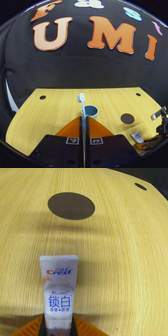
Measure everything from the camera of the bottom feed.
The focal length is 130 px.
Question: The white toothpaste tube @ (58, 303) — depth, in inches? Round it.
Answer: 4 in

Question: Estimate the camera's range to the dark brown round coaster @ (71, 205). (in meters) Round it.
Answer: 0.21 m

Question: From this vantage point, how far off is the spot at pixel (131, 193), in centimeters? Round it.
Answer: 29 cm

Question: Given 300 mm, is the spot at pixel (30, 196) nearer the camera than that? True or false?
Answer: true

